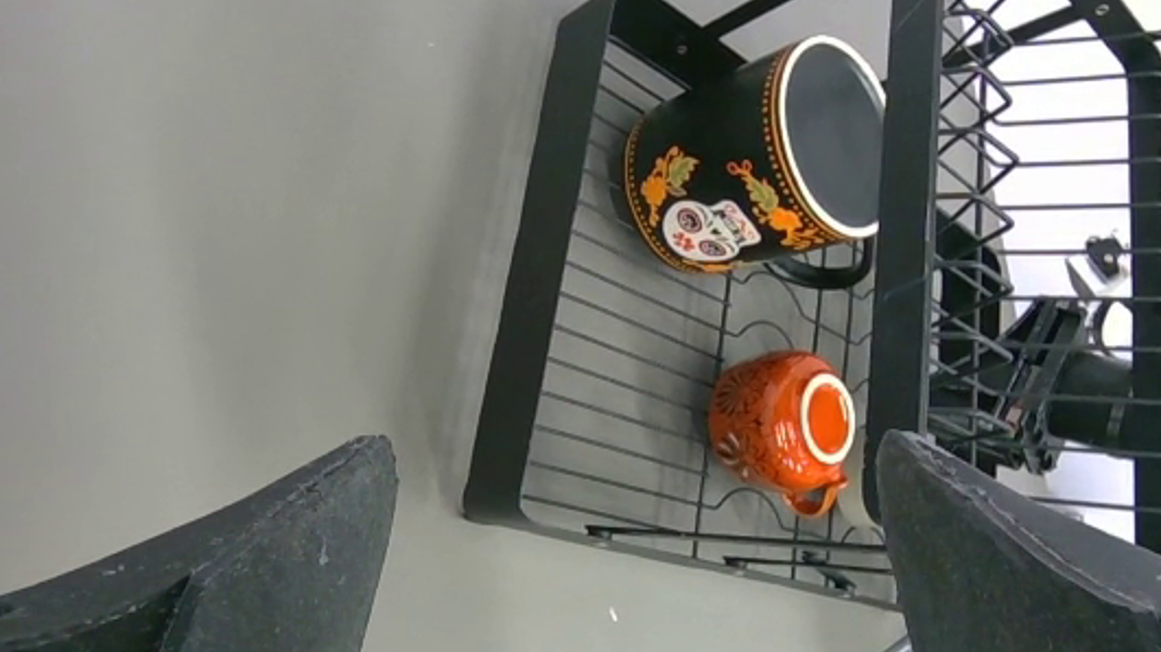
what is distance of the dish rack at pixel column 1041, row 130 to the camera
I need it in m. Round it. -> About 0.86 m.
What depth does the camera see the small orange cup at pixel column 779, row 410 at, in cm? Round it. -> About 46 cm.
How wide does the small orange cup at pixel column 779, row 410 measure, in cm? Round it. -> About 8 cm.
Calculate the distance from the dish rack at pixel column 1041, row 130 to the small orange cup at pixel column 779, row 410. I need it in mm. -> About 573 mm.
